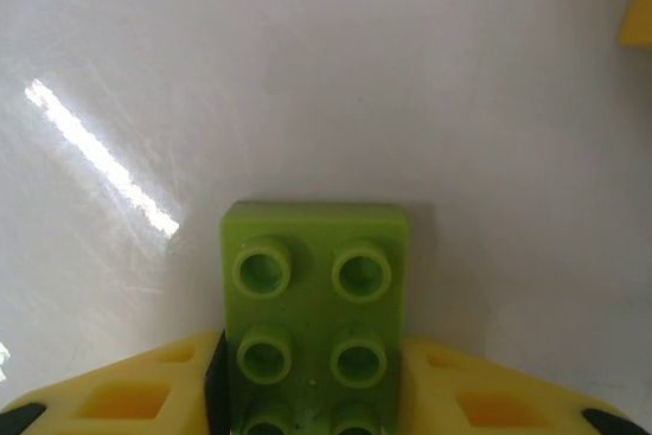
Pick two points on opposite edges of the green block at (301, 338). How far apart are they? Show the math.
Real size ≈ 3.0 cm
Edges: (228, 338), (401, 338)
Size in the image = 401 - 228 = 173 px
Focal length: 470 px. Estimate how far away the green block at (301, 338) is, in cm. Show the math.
Distance from the camera = focal length × real size / size in the image = 470 × 3.0 / 173 = 8.2 cm
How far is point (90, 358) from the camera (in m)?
0.098
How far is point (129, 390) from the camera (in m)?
0.071
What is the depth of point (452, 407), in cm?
6.5
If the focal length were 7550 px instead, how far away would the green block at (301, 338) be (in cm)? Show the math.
Distance from the camera = focal length × real size / size in the image = 7550 × 3.0 / 173 = 130.9 cm
